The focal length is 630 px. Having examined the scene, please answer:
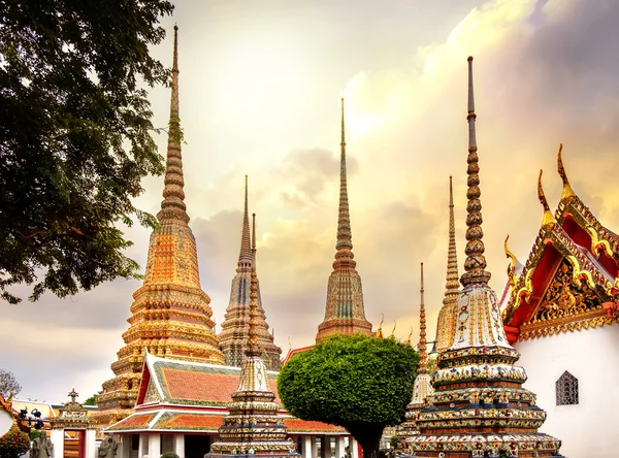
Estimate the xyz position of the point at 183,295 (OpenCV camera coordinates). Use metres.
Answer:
(-6.57, 3.46, 32.69)

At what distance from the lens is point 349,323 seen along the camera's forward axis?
1543 inches

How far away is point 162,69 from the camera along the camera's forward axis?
1068 centimetres

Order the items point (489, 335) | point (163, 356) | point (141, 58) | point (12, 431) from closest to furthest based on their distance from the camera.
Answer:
point (489, 335) → point (141, 58) → point (12, 431) → point (163, 356)

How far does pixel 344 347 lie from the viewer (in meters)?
22.8

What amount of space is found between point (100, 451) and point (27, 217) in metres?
18.7

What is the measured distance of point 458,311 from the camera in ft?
24.5

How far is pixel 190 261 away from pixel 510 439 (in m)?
29.2

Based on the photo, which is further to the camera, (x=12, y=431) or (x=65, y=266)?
(x=12, y=431)

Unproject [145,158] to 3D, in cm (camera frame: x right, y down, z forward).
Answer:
(-278, -120, 1071)

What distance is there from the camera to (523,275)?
36.9ft

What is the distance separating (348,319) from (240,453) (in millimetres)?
26156

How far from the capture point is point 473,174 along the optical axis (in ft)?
25.6

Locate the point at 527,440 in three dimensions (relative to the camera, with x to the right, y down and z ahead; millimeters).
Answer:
(2265, 2201, 6531)

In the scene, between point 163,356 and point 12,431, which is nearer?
point 12,431

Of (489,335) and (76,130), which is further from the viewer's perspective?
(76,130)

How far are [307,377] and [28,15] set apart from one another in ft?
55.6

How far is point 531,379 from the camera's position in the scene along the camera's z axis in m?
11.2

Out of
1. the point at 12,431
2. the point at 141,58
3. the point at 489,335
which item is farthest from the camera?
the point at 12,431

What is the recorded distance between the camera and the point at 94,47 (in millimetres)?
9180

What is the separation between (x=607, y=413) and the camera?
9805 millimetres

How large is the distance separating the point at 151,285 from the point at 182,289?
5.21 feet

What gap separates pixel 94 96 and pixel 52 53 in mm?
902
